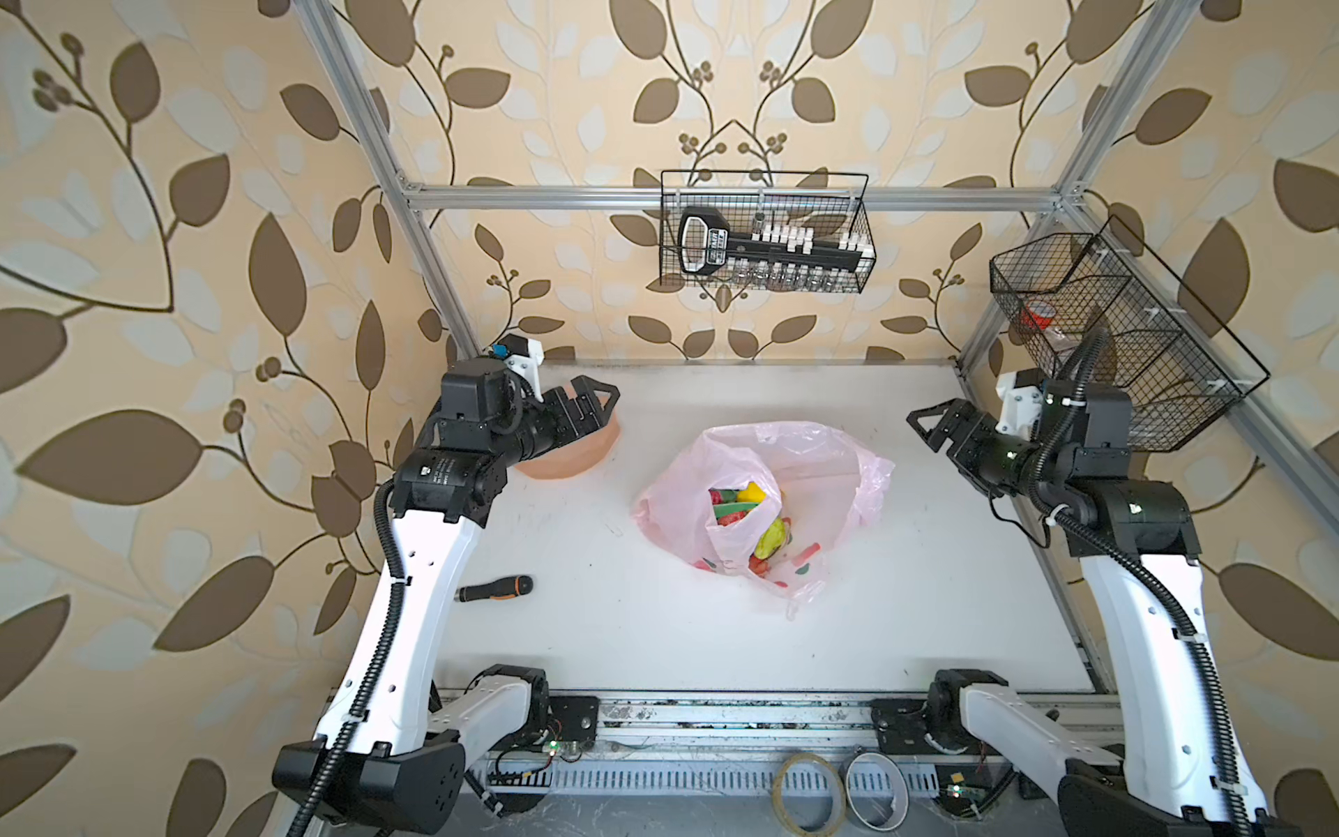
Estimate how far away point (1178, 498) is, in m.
0.42
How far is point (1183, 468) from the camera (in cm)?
71.8
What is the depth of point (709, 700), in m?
0.79
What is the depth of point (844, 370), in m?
1.24
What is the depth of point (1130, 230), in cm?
76.9
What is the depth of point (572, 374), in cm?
122.8
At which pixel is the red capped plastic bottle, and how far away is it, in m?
(1042, 312), 0.893 m
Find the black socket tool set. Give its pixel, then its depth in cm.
(824, 264), 86.6 cm
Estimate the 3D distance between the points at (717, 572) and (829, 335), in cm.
62.4
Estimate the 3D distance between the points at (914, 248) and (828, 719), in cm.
86.2
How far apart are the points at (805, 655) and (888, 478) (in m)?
0.34
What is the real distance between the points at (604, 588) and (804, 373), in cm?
69.8
